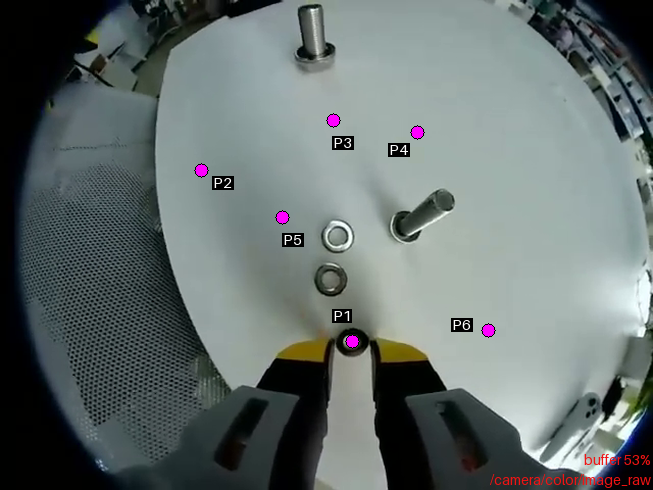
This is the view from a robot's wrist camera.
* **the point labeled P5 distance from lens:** 13.4 cm
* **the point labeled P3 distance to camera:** 14.2 cm
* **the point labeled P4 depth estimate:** 14.1 cm
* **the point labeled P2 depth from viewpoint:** 13.9 cm
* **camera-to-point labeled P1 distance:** 12.4 cm
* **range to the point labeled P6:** 12.6 cm
